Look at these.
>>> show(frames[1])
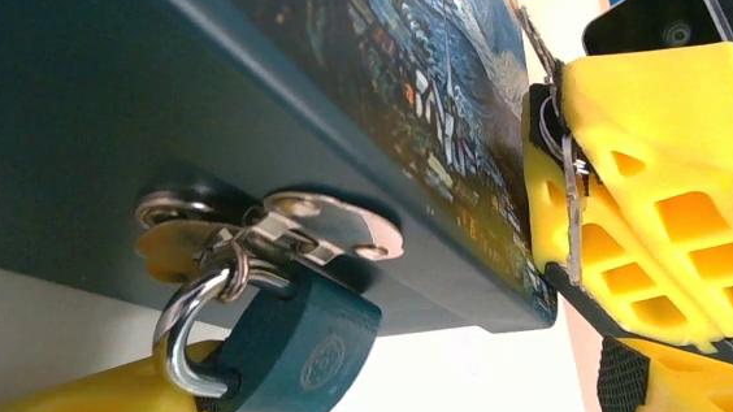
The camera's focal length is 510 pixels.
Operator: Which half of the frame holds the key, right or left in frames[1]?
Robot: right
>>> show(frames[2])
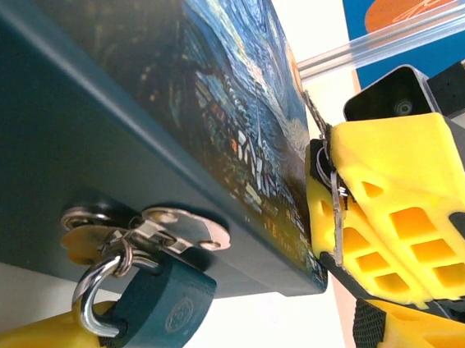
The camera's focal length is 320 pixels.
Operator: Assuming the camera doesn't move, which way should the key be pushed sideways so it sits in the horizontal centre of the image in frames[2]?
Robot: left
